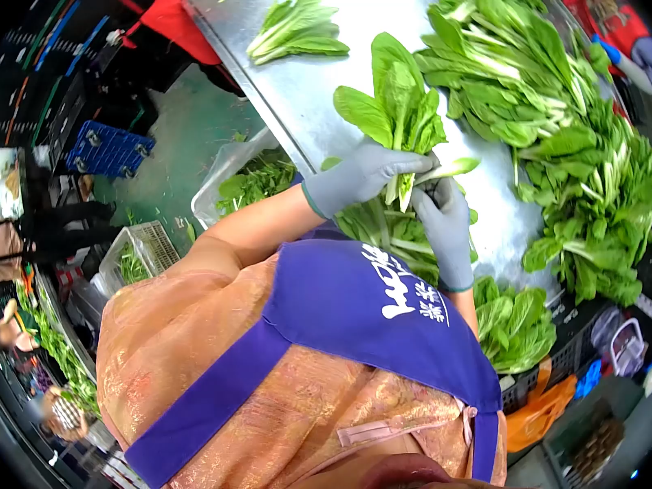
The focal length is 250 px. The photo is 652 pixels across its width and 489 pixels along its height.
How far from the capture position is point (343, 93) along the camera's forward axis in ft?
0.797

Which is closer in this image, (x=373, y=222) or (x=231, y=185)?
(x=373, y=222)

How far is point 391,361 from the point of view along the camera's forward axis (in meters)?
0.162

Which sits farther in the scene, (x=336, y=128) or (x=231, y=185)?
(x=231, y=185)

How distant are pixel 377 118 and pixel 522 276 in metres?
0.499

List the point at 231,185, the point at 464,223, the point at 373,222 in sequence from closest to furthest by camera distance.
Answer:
the point at 464,223 < the point at 373,222 < the point at 231,185

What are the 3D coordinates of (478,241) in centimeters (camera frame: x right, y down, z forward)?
(31.7, -0.5, 45.4)

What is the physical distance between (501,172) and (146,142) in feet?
6.328

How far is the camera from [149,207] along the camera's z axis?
1.462 m

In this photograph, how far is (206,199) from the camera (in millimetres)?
1036

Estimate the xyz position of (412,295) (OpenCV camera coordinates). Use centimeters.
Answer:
(9.1, 5.4, 25.0)

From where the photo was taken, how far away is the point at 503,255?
0.452m

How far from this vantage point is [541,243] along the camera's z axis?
41.4 cm

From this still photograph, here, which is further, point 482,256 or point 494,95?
point 482,256

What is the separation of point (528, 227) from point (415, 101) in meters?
0.416

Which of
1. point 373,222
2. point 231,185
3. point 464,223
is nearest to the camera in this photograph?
point 464,223

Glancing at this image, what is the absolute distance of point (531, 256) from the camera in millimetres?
431

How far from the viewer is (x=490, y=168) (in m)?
0.425

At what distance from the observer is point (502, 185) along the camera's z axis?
421 mm

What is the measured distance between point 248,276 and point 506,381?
57.1cm

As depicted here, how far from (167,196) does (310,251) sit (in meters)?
1.631

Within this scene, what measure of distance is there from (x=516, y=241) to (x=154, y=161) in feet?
6.384

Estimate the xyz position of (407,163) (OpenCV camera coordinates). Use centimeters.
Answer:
(9.4, -9.4, 27.0)
